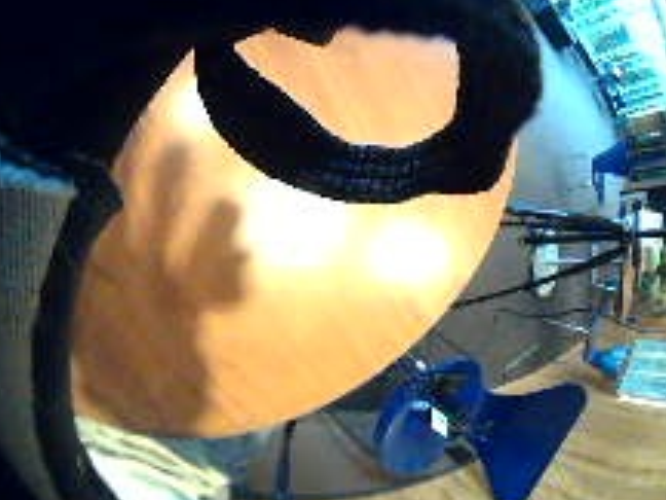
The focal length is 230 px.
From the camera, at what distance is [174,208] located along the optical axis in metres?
0.150

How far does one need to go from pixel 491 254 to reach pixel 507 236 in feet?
0.729

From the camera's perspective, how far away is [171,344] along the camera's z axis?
153 mm

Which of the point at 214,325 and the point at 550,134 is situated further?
the point at 550,134

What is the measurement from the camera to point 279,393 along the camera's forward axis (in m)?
0.181

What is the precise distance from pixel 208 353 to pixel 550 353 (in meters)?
2.933

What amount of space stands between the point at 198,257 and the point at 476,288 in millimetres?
1615

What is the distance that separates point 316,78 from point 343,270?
0.575 feet

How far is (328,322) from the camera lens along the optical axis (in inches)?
7.65

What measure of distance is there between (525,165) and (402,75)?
2176mm

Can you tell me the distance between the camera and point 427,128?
207 mm

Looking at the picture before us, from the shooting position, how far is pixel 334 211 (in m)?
0.191

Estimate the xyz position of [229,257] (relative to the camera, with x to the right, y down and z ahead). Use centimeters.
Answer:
(-7.7, 0.6, 16.6)

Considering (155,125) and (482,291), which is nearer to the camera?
(155,125)

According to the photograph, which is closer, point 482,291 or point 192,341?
point 192,341

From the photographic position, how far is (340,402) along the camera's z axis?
3.487ft

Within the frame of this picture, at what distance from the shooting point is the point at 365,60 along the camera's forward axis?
195 mm

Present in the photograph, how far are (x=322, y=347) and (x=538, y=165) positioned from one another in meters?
2.521

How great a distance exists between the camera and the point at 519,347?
153.2 centimetres

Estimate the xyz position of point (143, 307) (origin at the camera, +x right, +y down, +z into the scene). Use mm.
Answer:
(-146, 43, 146)

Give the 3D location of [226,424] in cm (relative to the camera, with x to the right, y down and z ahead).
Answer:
(-9.8, 15.5, 16.7)
